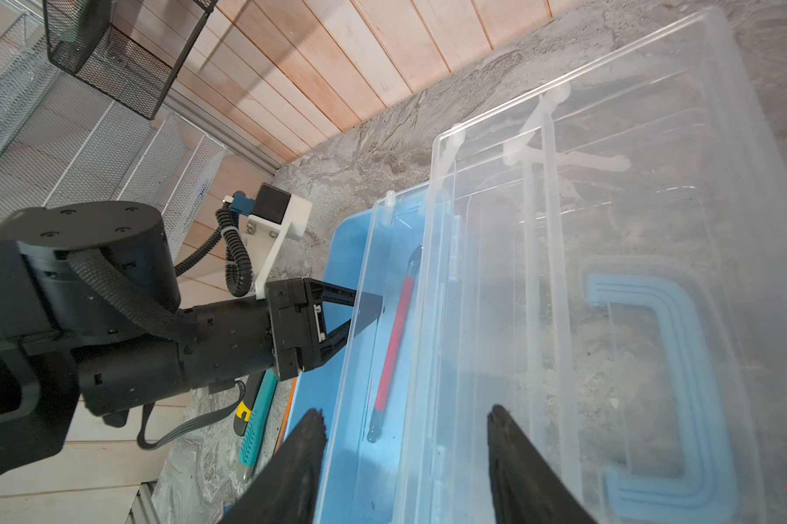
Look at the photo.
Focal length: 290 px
Question: side-to-side offset of the blue handle near [697, 391] from fingertips
Reply in plain English.
Answer: Measured left/right from the fingertips, the blue handle near [697, 391] sits 16.9 centimetres right.

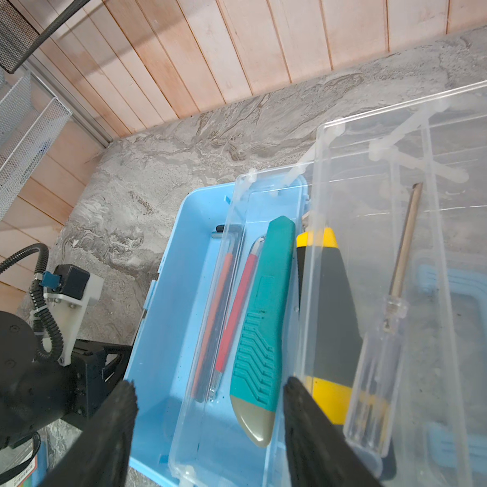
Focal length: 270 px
Question: side-to-side offset of the teal knife from fingertips
Reply in plain English.
Answer: Measured left/right from the fingertips, the teal knife sits 4.6 centimetres right.

